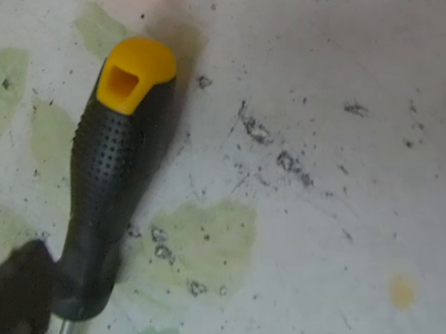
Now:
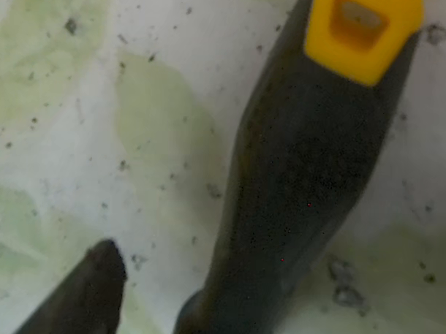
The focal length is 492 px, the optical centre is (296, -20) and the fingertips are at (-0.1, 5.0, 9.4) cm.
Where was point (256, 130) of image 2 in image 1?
[81, 147]
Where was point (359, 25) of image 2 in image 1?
[124, 81]
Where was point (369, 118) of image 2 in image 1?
[137, 131]
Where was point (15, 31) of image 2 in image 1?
out of view
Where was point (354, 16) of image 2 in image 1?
[122, 77]
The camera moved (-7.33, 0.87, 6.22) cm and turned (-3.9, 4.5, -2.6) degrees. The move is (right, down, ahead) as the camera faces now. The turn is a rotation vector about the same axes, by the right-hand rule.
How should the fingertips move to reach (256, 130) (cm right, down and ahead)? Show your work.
In image 1: (81, 147)
Lens distortion: small
Without the rotation = (81, 147) rotated by (3.9, -4.5, 2.6) degrees = (31, 105)
Parallax in x = 31 − 256 = -225 px
Pixels from centre = 31 − 296 = -265 px
Depth = (focal length × move right − pixels from centre × move ahead) ÷ parallax = (492 × (-7.33) − (-265) × 6.22) ÷ (-225) = (-3606.36 − (-1648.3)) ÷ (-225) = -1958.06 ÷ (-225) = 8.7 cm
Right of the camera ≈ -0.7 cm
Down from the camera ≈ 2.5 cm
From the fingertips = (right, down, depth) − fingertips = (-0.7, 2.5, 8.7) − (-0.1, 5.0, 9.4) = (-0.6, -2.5, -0.7) cm
Between the fingers? no
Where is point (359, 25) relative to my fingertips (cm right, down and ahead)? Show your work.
In image 1: (124, 81)
Lens distortion: small
Without the rotation = (124, 81) rotated by (3.9, -4.5, 2.6) degrees = (78, 40)
Parallax in x = 78 − 359 = -281 px
Pixels from centre = 78 − 296 = -218 px
Depth = (focal length × move right − pixels from centre × move ahead) ÷ parallax = (492 × (-7.33) − (-218) × 6.22) ÷ (-281) = (-3606.36 − (-1355.96)) ÷ (-281) = -2250.4 ÷ (-281) = 8.0 cm
Right of the camera = (x − centre x) × depth ÷ focal length = (359 − 296) × 8.0 ÷ 492 = 1.0 cm
Down from the camera = (y − centre y) × depth ÷ focal length = (25 − (-20)) × 8.0 ÷ 492 = 0.7 cm
From the fingertips = (right, down, depth) − fingertips = (1.0, 0.7, 8.0) − (-0.1, 5.0, 9.4) = (1.1, -4.3, -1.4) cm
Between the fingers? no
